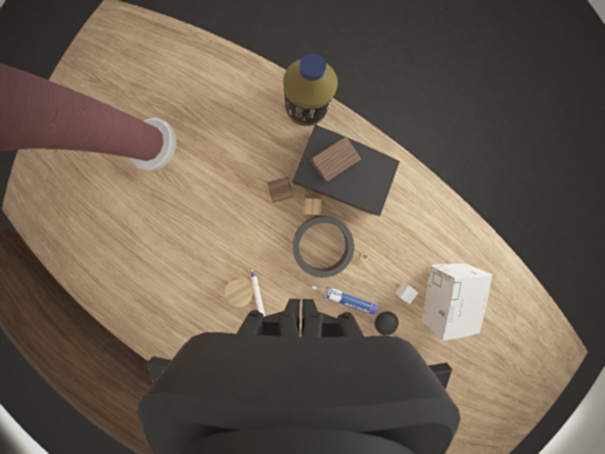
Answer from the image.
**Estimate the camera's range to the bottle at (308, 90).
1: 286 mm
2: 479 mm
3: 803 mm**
1

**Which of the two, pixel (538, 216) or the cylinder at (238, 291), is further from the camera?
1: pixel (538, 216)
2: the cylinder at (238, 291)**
1

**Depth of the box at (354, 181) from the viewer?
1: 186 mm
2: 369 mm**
2

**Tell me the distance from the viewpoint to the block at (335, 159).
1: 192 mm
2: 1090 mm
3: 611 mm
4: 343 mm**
4

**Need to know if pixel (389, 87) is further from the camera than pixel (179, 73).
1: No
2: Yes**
2

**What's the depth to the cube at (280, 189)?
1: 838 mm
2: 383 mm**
2

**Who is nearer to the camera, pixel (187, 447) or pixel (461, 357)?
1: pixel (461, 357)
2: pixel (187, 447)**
2

